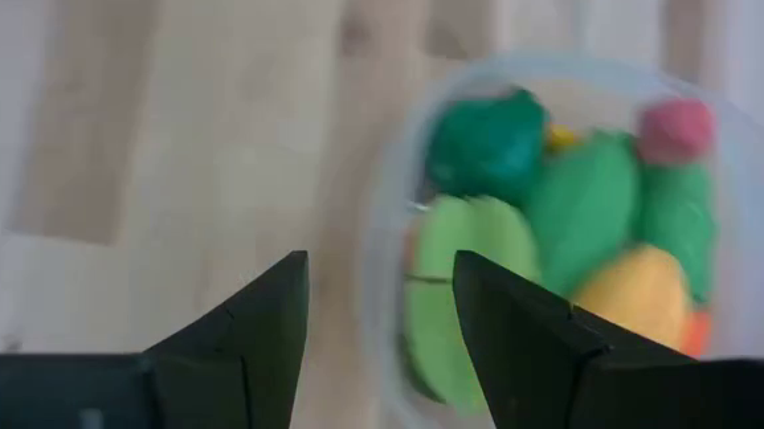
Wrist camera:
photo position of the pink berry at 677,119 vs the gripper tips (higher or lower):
higher
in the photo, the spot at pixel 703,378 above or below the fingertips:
below
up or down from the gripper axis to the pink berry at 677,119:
up
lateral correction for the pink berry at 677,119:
right
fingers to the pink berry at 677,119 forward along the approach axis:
7.4 cm
